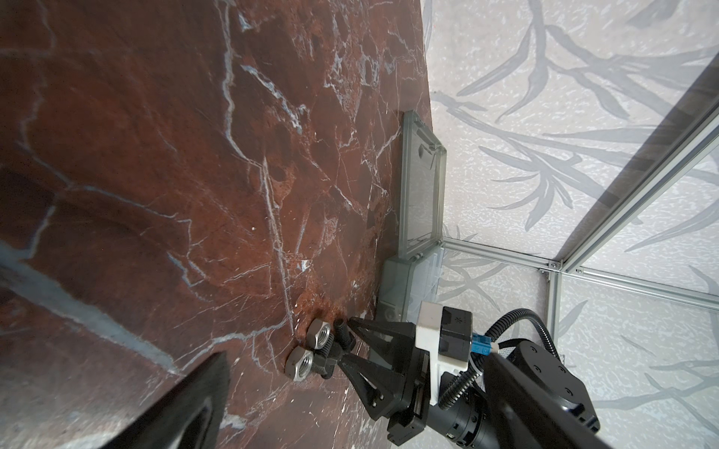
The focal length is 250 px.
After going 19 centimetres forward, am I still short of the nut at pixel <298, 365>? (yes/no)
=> no
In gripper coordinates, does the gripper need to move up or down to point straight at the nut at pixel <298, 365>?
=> In gripper coordinates, the vertical direction toward the nut at pixel <298, 365> is down.
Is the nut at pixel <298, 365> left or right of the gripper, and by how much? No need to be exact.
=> 0.05 metres left to line up with the nut at pixel <298, 365>.
